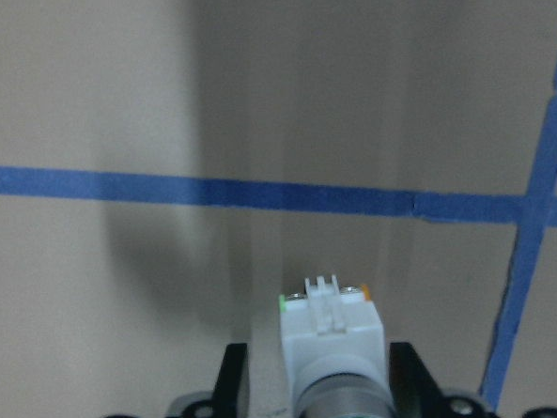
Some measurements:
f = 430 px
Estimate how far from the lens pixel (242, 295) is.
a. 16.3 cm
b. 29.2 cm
a

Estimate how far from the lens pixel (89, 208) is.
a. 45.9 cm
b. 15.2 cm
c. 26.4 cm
b

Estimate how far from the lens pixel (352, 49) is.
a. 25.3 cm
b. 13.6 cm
b

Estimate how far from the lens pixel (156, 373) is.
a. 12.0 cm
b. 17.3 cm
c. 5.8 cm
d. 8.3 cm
b

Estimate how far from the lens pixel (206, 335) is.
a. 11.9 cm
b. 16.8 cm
b

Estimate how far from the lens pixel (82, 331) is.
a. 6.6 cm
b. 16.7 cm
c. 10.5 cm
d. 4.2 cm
b

